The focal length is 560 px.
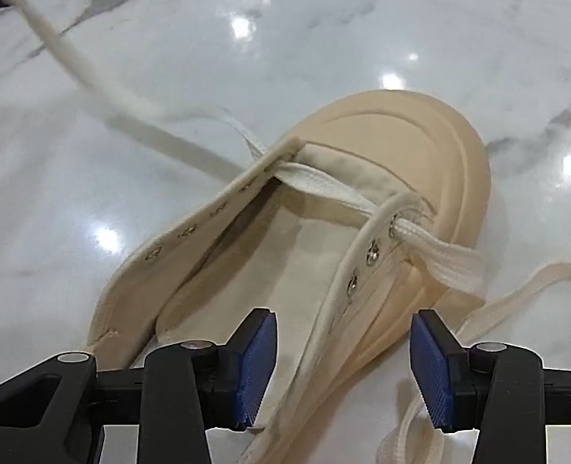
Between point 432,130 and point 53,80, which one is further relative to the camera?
point 53,80

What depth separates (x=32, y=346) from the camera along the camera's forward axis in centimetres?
29.4

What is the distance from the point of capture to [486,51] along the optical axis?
0.317m

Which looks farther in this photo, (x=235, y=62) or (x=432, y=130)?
(x=235, y=62)

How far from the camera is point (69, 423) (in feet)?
0.240

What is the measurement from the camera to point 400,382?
9.79 inches

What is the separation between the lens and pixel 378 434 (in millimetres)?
241

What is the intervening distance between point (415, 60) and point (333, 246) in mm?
159

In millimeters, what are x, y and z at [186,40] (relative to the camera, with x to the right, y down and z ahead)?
(-70, -130, 368)

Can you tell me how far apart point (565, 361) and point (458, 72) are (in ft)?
0.583

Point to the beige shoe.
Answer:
[347,221]

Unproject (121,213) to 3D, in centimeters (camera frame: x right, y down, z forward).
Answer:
(-9.5, -1.0, 31.9)

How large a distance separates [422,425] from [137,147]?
227mm

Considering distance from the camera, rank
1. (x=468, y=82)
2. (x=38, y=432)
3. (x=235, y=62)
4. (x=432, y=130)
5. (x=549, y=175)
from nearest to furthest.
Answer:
(x=38, y=432)
(x=432, y=130)
(x=549, y=175)
(x=468, y=82)
(x=235, y=62)

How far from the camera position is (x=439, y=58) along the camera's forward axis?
12.65 inches

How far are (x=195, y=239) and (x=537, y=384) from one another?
0.556 feet

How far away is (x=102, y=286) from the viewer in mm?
301

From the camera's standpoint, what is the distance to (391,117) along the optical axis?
0.236 metres
